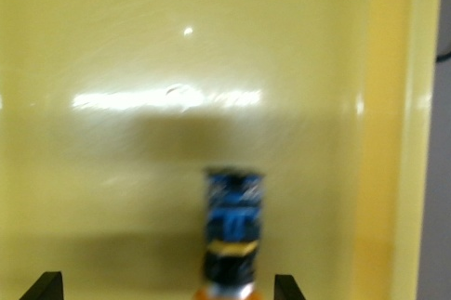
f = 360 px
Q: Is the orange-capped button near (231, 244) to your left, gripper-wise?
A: no
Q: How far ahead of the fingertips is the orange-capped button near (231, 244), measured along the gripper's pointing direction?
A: 0.010 m
